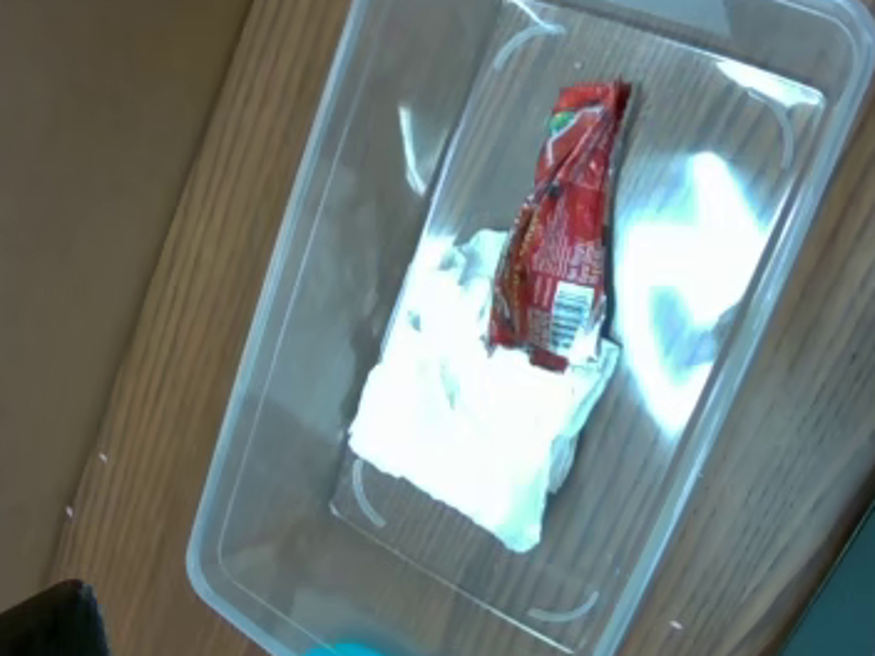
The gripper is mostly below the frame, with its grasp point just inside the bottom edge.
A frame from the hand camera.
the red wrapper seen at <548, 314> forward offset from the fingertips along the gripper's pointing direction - 256 millimeters.
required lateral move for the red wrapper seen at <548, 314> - Right.
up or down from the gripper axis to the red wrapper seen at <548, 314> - Down.
